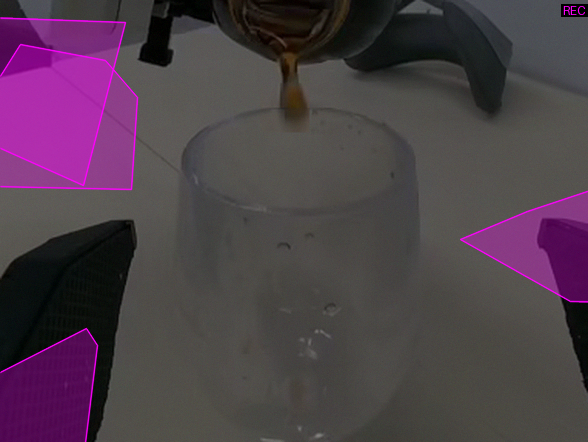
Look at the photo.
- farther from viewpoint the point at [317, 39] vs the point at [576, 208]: The point at [576, 208].
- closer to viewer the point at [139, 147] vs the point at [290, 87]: The point at [290, 87].
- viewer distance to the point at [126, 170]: 47.1 centimetres.
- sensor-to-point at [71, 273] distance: 7.4 centimetres.
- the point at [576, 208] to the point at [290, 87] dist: 31.3 centimetres.
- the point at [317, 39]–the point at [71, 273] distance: 10.9 centimetres.
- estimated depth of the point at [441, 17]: 56.0 centimetres.
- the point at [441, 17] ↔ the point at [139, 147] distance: 30.2 centimetres.
